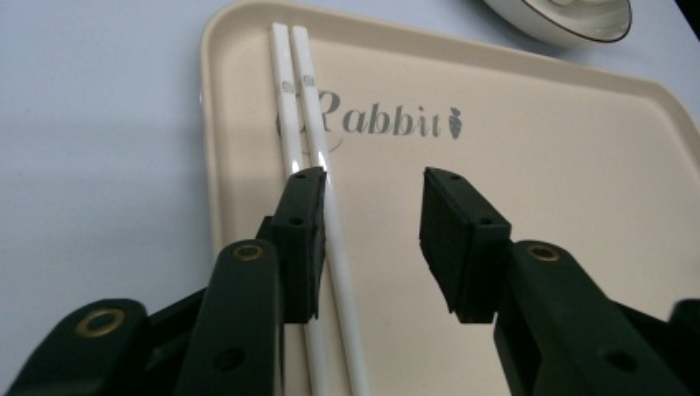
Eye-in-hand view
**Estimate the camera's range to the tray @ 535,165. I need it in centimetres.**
Close to 20.3 cm.

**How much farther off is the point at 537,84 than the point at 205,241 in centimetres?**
Estimated 11.2 cm.

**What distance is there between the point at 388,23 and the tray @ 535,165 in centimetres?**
The distance is about 11.3 cm.

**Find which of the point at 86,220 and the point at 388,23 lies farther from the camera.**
The point at 388,23 is further.

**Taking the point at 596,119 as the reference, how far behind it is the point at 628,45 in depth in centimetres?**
Around 8.1 cm, I think.

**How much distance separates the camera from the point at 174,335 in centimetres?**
The camera is 6.3 cm from the point at 174,335.

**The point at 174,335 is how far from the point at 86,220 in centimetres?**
7.0 cm or so.

